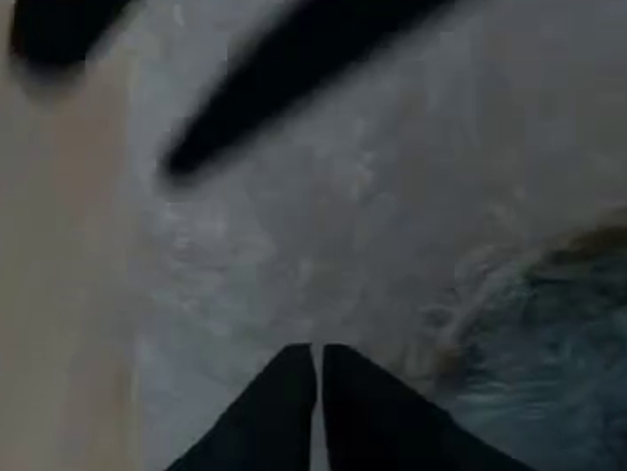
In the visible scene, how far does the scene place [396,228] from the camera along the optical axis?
0.689 ft

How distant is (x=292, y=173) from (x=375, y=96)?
0.042 m

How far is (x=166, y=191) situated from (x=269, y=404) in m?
0.150

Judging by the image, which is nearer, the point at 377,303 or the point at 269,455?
the point at 269,455

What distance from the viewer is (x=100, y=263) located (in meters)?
0.206

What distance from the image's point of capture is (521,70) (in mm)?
217

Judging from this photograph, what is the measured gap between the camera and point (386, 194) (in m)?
0.213

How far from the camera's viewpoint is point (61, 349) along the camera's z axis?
20.0cm

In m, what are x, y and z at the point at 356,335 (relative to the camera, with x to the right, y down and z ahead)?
(0.015, 0.036, 0.206)

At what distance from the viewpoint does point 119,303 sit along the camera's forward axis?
8.04 inches

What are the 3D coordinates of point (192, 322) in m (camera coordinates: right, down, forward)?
(-0.044, 0.032, 0.205)

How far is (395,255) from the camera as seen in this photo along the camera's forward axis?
0.682 ft

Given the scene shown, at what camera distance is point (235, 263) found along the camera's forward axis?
209 mm

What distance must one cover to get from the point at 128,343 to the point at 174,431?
0.116 feet

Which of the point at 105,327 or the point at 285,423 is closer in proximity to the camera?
the point at 285,423

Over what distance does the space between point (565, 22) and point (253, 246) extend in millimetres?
141

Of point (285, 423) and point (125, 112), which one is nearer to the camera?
point (285, 423)

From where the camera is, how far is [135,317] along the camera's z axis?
0.204 m

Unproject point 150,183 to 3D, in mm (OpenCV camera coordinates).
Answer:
(-61, -19, 212)

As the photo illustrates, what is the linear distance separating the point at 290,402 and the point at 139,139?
16.2cm

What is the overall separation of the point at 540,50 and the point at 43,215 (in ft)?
0.630
